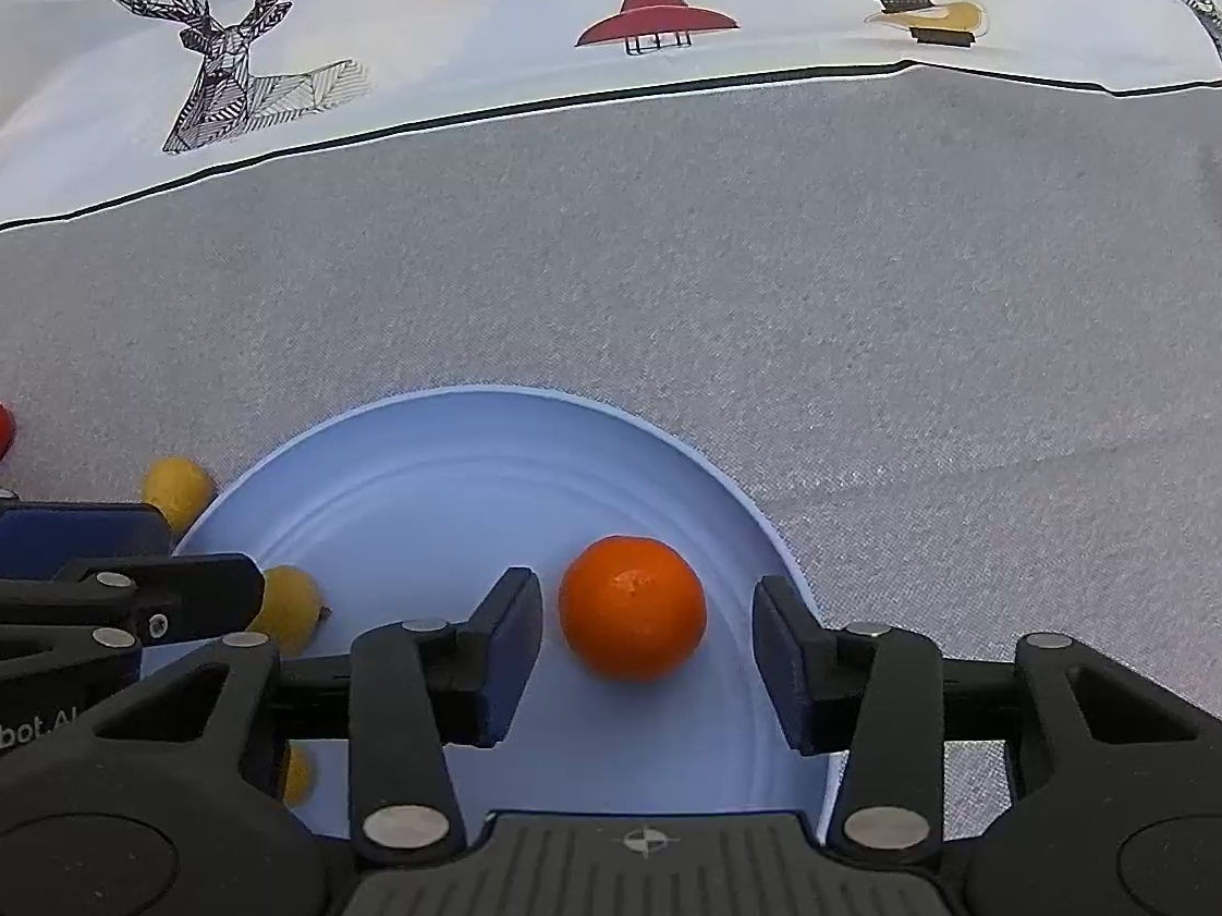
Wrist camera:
Knock the yellow fruit located at (x=174, y=484) into the orange fruit located at (x=628, y=596): which way does the orange fruit located at (x=628, y=596) go on camera, left or right? Format: JSON Answer: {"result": "right"}
To tow the yellow fruit located at (x=174, y=484) farther from the orange fruit located at (x=628, y=596), which way should the robot drag it, right or left? Format: JSON Answer: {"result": "left"}
